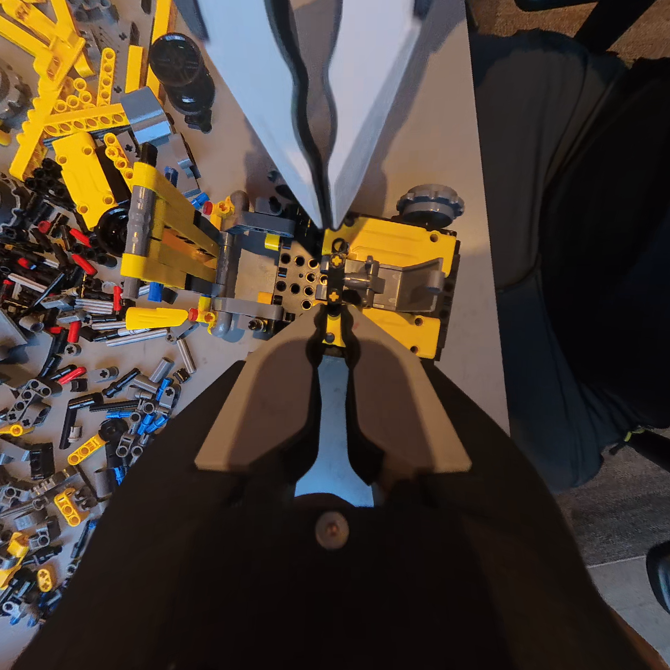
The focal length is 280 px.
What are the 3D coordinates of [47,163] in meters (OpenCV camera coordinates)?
(-0.179, -0.107, 0.175)

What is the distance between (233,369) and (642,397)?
0.35m

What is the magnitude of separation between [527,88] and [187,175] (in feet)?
1.08

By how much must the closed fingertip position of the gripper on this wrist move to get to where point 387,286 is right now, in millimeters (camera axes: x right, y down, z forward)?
(29, -12, 3)

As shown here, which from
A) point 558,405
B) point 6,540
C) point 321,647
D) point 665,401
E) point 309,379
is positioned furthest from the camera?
point 558,405

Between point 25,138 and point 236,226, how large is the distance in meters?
0.15

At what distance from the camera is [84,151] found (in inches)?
6.91

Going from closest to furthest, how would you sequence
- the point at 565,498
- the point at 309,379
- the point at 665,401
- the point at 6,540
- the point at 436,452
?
the point at 436,452 → the point at 309,379 → the point at 6,540 → the point at 665,401 → the point at 565,498

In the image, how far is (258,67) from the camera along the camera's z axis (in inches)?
3.26

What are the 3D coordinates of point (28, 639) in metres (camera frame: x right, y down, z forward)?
(-0.207, 0.206, 0.190)

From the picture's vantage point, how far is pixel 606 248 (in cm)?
22.9

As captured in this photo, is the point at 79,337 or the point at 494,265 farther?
the point at 494,265

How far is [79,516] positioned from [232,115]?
27.9 cm

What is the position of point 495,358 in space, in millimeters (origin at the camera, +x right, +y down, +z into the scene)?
(115, 17, 200)

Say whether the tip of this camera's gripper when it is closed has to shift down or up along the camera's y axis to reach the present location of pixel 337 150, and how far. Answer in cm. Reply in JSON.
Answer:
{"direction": "up", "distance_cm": 4.7}

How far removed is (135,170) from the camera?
0.10 meters

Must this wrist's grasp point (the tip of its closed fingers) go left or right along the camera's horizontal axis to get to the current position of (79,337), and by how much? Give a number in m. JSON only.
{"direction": "left", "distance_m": 0.168}

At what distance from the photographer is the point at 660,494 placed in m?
0.95

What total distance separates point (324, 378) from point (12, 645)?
27.6 cm

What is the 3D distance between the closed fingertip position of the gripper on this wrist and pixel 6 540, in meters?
0.26

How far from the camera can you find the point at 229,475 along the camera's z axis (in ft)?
0.20

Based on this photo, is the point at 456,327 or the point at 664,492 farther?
the point at 664,492

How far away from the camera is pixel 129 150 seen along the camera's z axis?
0.18 metres

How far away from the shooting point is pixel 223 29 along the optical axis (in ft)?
0.26

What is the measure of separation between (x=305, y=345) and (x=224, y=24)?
94 mm

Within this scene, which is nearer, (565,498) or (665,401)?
(665,401)

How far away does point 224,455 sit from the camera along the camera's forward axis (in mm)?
66
